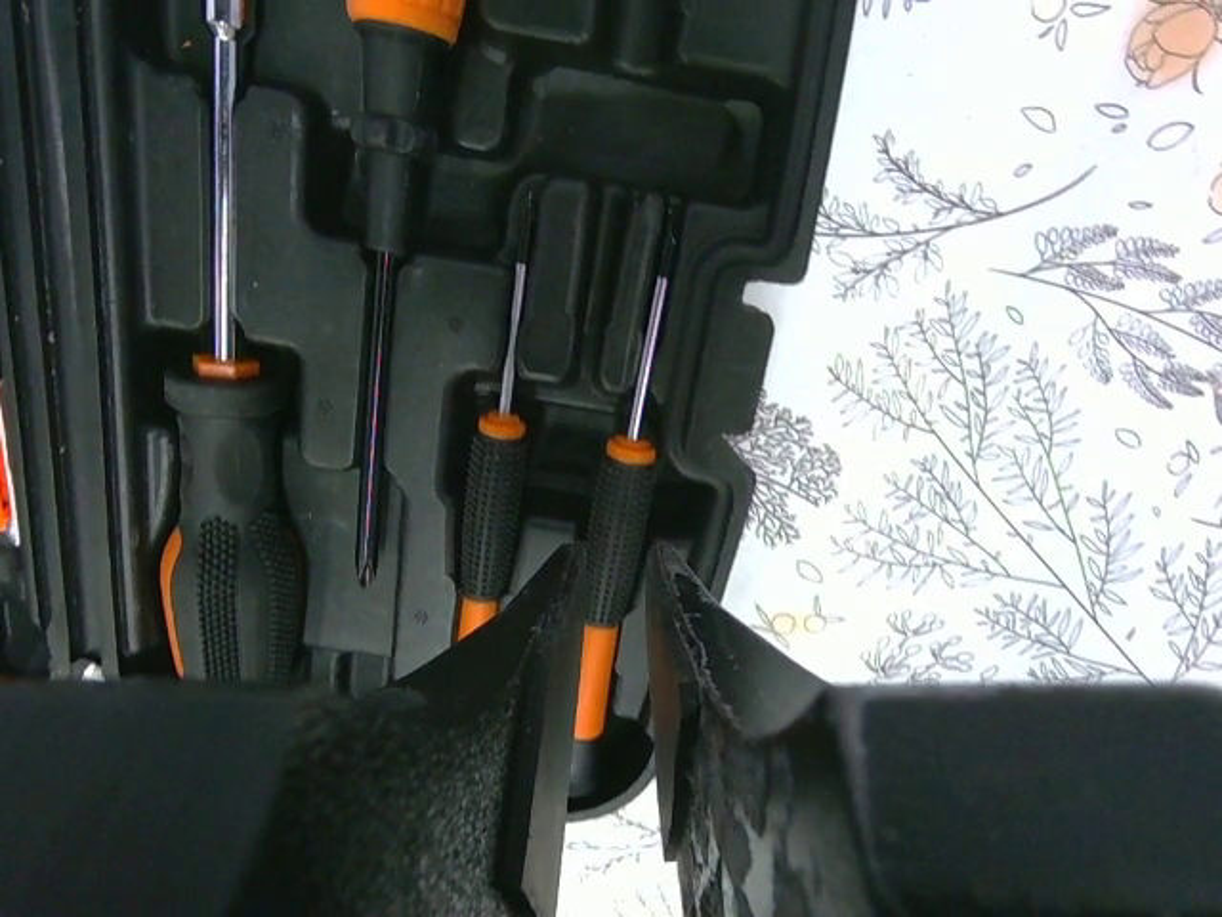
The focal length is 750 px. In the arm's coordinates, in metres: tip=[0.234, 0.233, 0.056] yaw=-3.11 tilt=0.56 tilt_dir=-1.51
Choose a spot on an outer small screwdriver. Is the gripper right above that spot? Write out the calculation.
Outer small screwdriver: at (631, 463)
Spot straight below the gripper: (617, 513)
Error right in the image ≈ 0.002 m
Error up in the image ≈ 0.012 m
Image right, in the arm's axes = (cos(yaw), sin(yaw)) = (cos(-3.11), sin(-3.11)) = (-1.000, -0.032)
Image up, in the arm's axes = (-sin(yaw), cos(yaw)) = (0.032, -1.000)
Move = error right · image right + error up · image up = 0.002 · (-1.000, -0.032) + 0.012 · (0.032, -1.000) = (-0.002, -0.012) m
New position = tip + move = (0.234, 0.233) + (-0.002, -0.012) = (0.232, 0.221) m
Distance to move = √((-0.002)² + (-0.012)²) = 0.012 m
Lined up (within 0.02 m)? 0.012 < 0.02, so yes
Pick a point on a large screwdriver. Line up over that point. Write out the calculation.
Large screwdriver: at (231, 562)
Spot straight below the gripper: (617, 513)
Error right in the image ≈ -0.089 m
Error up in the image ≈ -0.010 m
Image right, in the arm's axes = (cos(yaw), sin(yaw)) = (cos(-3.11), sin(-3.11)) = (-1.000, -0.032)
Image up, in the arm's axes = (-sin(yaw), cos(yaw)) = (0.032, -1.000)
Move = error right · image right + error up · image up = -0.089 · (-1.000, -0.032) + (-0.010) · (0.032, -1.000) = (0.089, 0.013) m
New position = tip + move = (0.234, 0.233) + (0.089, 0.013) = (0.323, 0.246) m
Distance to move = √(0.089² + 0.013²) = 0.090 m
Lined up before the move (within 0.02 m)? 0.090 ≥ 0.02, so no
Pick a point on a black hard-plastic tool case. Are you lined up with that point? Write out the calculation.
Black hard-plastic tool case: at (613, 109)
Spot straight below the gripper: (617, 513)
Error right in the image ≈ -0.001 m
Error up in the image ≈ 0.087 m
Image right, in the arm's axes = (cos(yaw), sin(yaw)) = (cos(-3.11), sin(-3.11)) = (-1.000, -0.032)
Image up, in the arm's axes = (-sin(yaw), cos(yaw)) = (0.032, -1.000)
Move = error right · image right + error up · image up = -0.001 · (-1.000, -0.032) + 0.087 · (0.032, -1.000) = (0.004, -0.087) m
New position = tip + move = (0.234, 0.233) + (0.004, -0.087) = (0.238, 0.146) m
Distance to move = √(0.004² + (-0.087)²) = 0.087 m
Lined up (within 0.02 m)? 0.087 ≥ 0.02, so no
